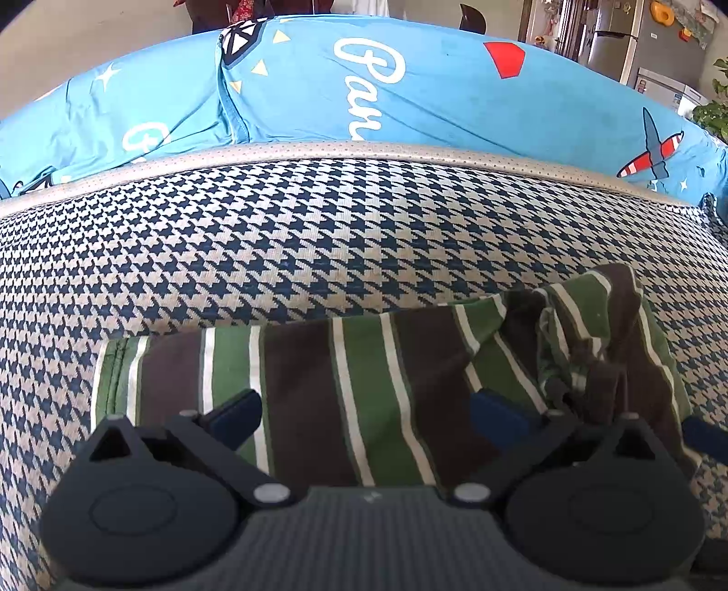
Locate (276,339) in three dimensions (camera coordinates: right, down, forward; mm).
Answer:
(-54, 15, 190)

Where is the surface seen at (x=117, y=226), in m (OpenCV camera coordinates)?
(-0.261, -0.090, 0.268)

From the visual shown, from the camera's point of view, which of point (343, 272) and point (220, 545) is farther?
point (343, 272)

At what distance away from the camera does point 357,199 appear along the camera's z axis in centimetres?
29.7

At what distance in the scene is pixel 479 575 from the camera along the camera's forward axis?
0.129 feet

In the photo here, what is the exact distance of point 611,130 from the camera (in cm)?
35.6

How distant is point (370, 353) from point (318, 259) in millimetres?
93

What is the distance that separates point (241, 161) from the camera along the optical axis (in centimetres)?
33.9

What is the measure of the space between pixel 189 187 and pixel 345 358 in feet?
0.888

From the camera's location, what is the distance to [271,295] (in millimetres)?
225

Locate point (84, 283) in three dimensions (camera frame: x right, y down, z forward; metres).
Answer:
(-0.256, -0.027, 0.222)

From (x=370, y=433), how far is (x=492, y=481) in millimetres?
104

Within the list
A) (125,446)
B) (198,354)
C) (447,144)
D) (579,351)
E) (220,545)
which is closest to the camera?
(220,545)

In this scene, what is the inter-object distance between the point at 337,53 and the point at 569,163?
0.337 metres

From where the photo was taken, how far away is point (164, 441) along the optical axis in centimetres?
7.6

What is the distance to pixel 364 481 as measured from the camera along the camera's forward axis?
145 millimetres

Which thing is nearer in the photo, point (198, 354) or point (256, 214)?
point (198, 354)

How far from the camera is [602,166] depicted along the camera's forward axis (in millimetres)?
387

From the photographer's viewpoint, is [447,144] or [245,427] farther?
[447,144]

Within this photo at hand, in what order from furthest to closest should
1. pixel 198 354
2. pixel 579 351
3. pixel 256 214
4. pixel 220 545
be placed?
pixel 256 214 > pixel 198 354 > pixel 579 351 > pixel 220 545

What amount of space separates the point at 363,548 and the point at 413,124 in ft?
1.362

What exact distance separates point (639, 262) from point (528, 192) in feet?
0.489

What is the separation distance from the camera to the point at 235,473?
0.212ft
